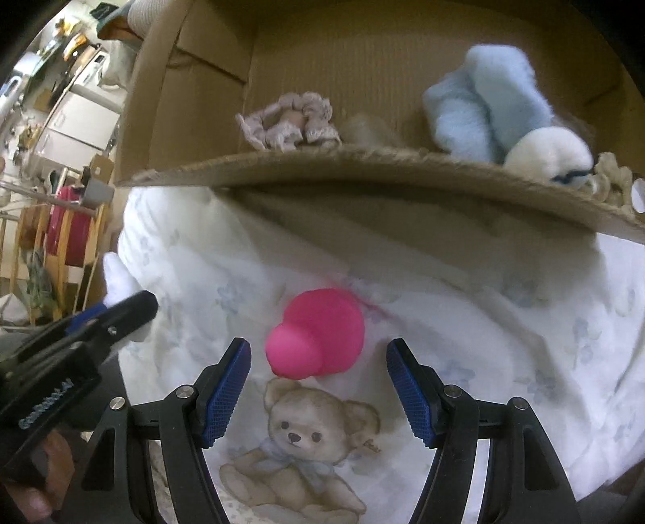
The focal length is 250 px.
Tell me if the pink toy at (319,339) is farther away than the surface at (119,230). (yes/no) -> No
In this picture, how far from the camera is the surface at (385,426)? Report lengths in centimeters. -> Somewhere near 11.8 centimeters.
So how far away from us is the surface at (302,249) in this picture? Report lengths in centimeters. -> I'd say 14.0 centimeters.
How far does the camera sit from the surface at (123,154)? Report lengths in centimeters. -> 8.6 centimeters from the camera.
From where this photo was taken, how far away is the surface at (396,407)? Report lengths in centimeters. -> Approximately 11.8 centimeters.
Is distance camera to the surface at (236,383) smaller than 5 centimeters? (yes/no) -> No
